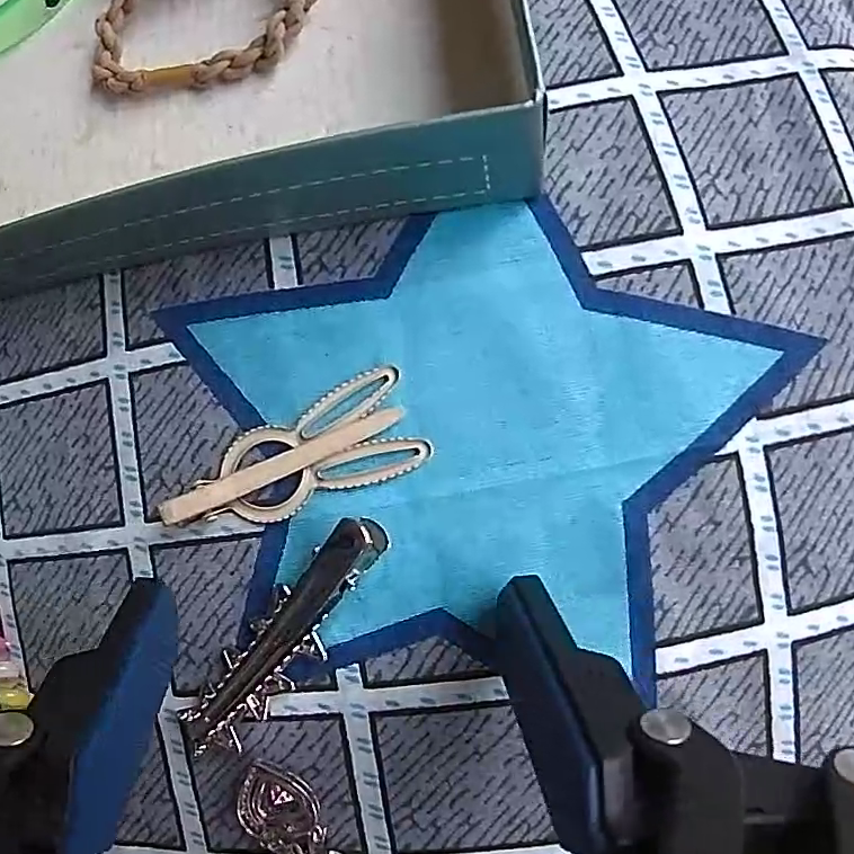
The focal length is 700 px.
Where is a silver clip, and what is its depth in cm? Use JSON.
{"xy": [290, 642], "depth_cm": 12.9}
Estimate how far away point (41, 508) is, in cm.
15.7
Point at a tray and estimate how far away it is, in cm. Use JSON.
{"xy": [238, 203], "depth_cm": 12.8}
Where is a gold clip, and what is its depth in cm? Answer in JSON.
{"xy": [305, 456], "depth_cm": 13.8}
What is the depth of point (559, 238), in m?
0.13
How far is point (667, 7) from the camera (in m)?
0.13
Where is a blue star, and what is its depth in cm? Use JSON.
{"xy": [522, 383], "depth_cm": 13.0}
